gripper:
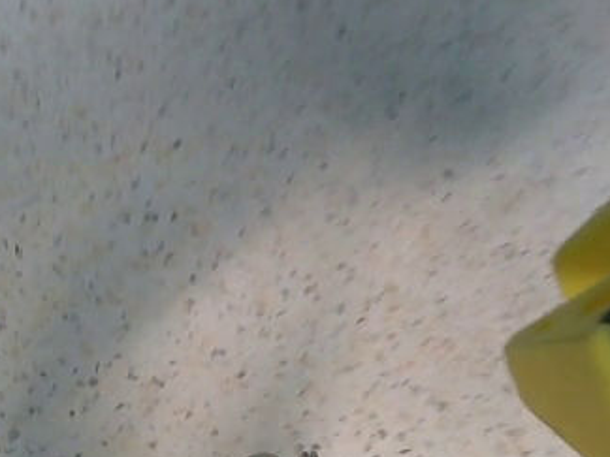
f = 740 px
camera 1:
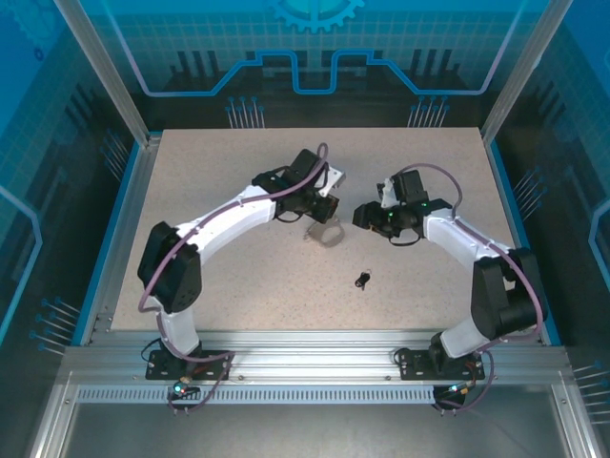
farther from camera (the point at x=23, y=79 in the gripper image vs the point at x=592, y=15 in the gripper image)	point at x=592, y=15 in the gripper image
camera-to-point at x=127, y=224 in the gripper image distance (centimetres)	25.1
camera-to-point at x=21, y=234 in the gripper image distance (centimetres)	24.3
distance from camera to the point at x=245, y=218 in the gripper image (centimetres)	26.0
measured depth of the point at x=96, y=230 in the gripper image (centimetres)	24.8
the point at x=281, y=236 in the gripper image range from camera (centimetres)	26.1
